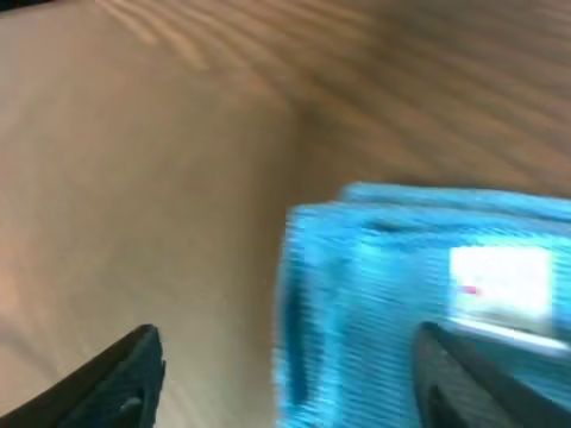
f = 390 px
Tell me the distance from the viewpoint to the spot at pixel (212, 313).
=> Roughly 0.176 m
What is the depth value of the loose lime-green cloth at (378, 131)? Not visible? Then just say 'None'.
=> None
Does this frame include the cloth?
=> Yes
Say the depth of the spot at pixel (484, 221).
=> Roughly 0.104 m
